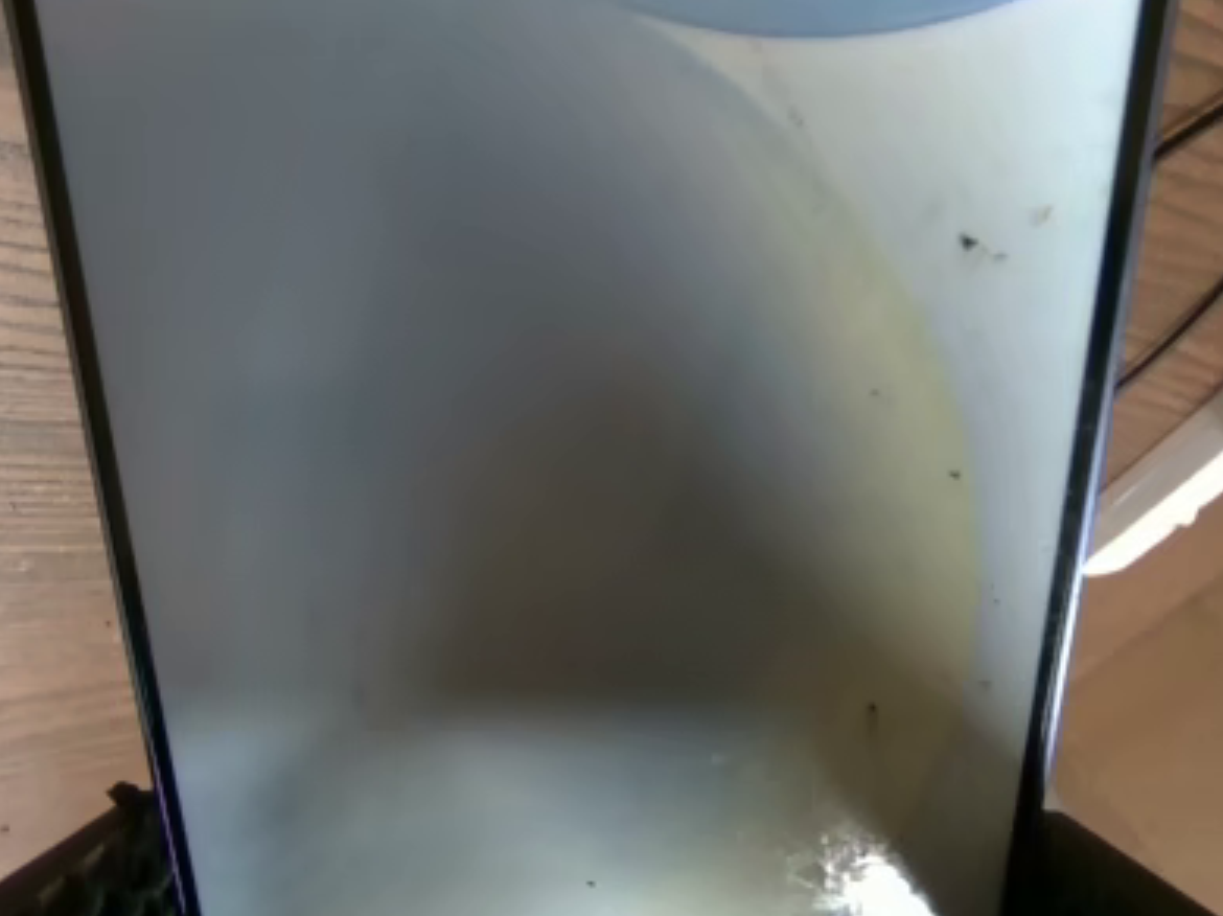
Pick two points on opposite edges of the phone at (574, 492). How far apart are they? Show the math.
Real span: about 7.5 cm
Opposite edges: (101, 492), (1092, 492)
Apparent span = 1092 - 101 = 991 px
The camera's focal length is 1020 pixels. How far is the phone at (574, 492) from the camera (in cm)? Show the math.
Distance = focal length * real span / apparent span = 1020 * 7.5 / 991 = 7.7 cm
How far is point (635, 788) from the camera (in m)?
0.085
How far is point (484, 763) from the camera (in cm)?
8.4
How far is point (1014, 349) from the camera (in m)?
0.073
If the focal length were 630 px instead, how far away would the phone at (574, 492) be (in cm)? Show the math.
Distance = focal length * real span / apparent span = 630 * 7.5 / 991 = 4.8 cm
